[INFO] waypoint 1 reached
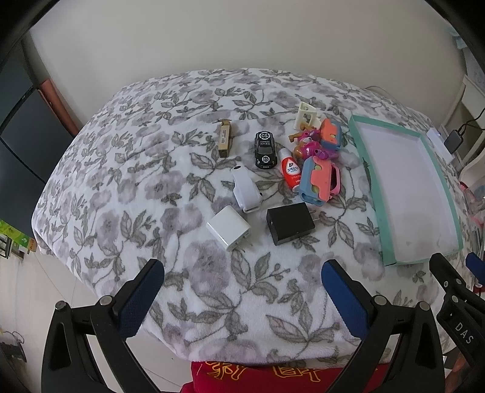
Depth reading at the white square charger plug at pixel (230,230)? about 224 millimeters
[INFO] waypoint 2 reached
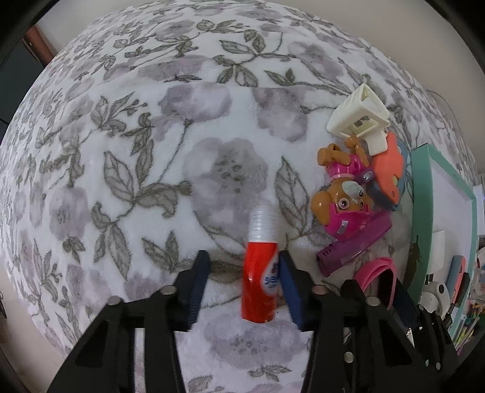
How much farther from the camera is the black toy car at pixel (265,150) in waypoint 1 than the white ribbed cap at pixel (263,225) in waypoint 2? 167 millimeters
